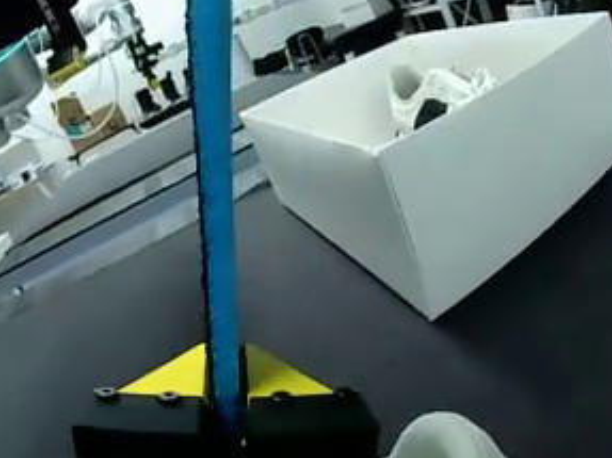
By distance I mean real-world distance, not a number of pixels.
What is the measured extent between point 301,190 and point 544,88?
0.28 metres

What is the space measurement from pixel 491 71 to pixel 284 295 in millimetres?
367

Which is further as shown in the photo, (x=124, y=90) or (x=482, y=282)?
(x=124, y=90)

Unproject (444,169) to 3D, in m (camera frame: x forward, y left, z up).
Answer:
(0.281, -0.091, 0.037)

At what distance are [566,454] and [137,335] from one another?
433 mm

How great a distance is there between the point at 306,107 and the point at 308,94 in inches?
0.72

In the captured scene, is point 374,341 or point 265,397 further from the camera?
point 374,341

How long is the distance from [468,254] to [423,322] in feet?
0.20

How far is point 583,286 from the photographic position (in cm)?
28.0

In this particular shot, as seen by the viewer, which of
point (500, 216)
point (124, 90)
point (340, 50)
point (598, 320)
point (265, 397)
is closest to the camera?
point (265, 397)

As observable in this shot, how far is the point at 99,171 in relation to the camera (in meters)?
1.80

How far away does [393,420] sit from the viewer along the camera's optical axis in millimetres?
262

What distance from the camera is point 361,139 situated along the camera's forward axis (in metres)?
0.66

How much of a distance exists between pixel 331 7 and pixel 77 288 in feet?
15.13

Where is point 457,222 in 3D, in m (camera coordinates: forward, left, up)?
(0.300, -0.106, 0.003)

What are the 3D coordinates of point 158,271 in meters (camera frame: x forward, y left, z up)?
(0.606, 0.205, -0.063)

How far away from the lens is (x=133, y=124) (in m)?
4.00

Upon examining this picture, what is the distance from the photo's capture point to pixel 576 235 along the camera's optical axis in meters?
0.33

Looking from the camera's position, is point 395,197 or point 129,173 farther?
point 129,173

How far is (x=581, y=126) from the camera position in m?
0.33

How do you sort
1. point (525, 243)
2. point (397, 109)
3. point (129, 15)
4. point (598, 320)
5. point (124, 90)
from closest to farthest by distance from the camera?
point (598, 320) → point (525, 243) → point (397, 109) → point (129, 15) → point (124, 90)

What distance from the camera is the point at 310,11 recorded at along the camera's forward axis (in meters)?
4.45

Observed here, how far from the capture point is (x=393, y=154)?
264 mm
